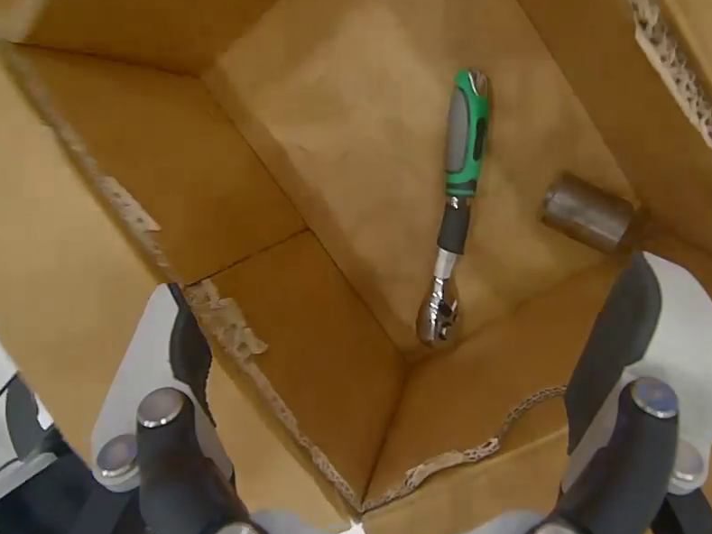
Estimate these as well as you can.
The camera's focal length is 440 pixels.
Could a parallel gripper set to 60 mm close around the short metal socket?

yes

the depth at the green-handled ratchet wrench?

307 mm

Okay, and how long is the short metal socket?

56 mm

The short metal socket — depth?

281 mm

